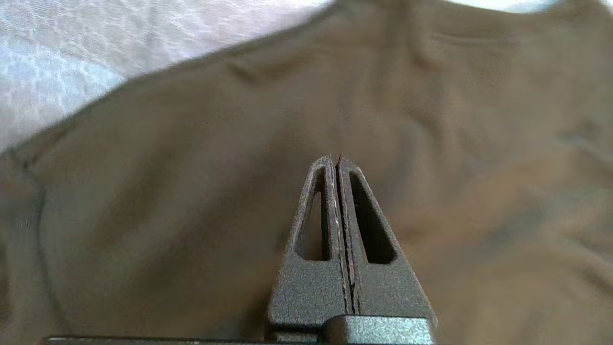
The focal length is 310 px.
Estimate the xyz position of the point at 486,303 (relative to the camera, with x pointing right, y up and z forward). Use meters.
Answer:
(0.106, -0.074, 0.180)

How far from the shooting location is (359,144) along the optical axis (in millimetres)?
146

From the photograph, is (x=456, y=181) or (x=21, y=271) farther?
(x=456, y=181)

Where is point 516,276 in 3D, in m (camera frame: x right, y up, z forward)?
(0.128, -0.060, 0.186)

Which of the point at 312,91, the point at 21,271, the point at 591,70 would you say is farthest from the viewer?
the point at 591,70

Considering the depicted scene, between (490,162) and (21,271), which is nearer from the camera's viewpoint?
(21,271)

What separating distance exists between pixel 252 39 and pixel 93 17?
54mm

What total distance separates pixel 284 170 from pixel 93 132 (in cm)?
6.9

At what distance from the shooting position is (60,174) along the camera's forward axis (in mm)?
100

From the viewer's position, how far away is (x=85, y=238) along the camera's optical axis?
0.102 meters

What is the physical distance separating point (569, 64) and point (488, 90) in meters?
0.078

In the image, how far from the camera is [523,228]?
0.185 metres

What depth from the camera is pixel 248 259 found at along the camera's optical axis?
0.406 feet

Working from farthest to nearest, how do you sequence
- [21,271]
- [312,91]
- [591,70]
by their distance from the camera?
[591,70]
[312,91]
[21,271]

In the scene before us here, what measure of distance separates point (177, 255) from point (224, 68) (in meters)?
0.072

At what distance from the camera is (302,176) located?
0.440 feet

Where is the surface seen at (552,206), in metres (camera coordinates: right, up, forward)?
(0.160, -0.019, 0.198)

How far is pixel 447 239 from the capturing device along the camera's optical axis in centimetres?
16.8

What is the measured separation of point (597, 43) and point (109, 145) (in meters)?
0.303

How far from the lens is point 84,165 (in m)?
0.102

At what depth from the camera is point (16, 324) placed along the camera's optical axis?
0.098 m

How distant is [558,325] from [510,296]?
0.054 m

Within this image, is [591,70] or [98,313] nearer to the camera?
[98,313]
